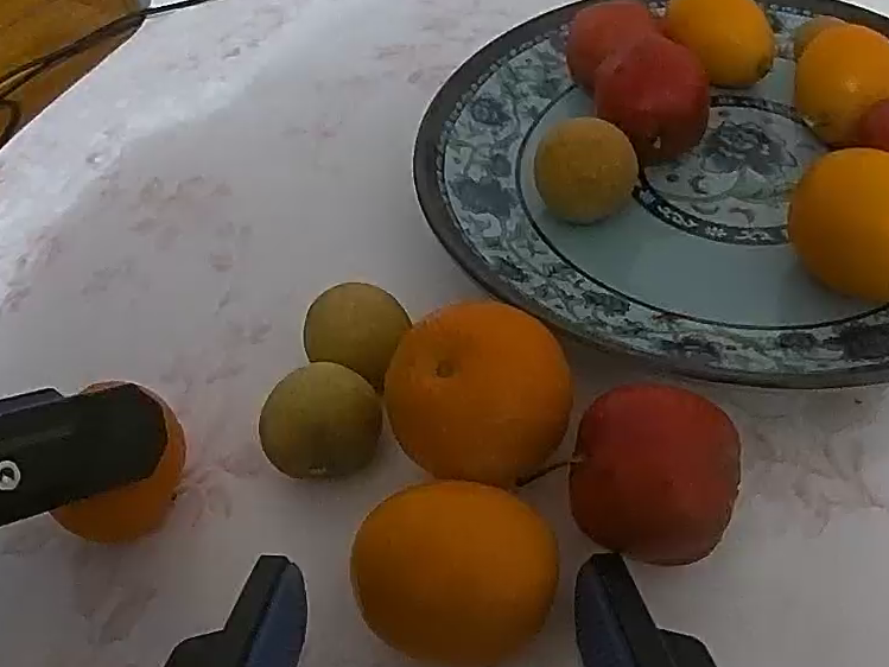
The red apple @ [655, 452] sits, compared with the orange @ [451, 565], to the right in the photo.
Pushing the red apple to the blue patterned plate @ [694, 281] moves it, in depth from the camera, farther
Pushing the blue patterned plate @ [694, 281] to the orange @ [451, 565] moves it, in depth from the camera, closer
